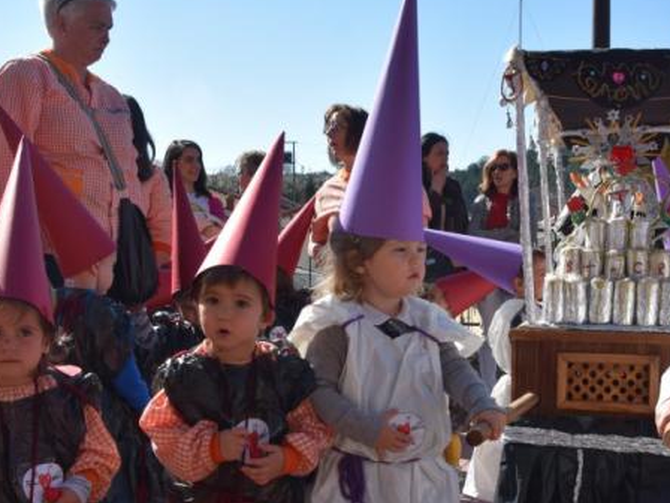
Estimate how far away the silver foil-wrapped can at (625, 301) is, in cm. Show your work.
Edge pixels: (626, 277), (623, 325)
Physical size ≈ 16.6 cm
Size in the image = √((626 - 623)² + (325 - 277)²) = 48 px
Focal length ≈ 1100 px
Depth = focal length · physical size / size in the image = 1100 · 16.6 / 48 = 380.4 cm
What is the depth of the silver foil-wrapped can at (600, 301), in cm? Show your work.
Edge pixels: (601, 277), (600, 324)
Physical size ≈ 16.5 cm
Size in the image = √((601 - 600)² + (324 - 277)²) = 47 px
Depth = focal length · physical size / size in the image = 1100 · 16.5 / 47 = 386.2 cm
